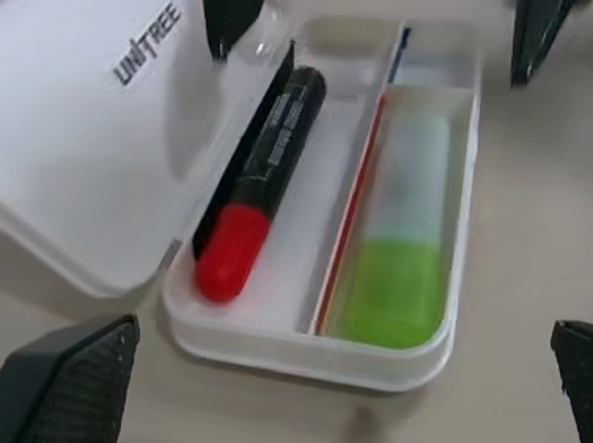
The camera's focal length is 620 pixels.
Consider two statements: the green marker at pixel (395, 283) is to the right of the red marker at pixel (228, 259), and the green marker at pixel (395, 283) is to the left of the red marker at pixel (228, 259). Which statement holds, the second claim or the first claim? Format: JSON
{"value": "the first claim"}
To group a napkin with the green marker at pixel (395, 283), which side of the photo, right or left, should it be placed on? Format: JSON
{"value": "right"}
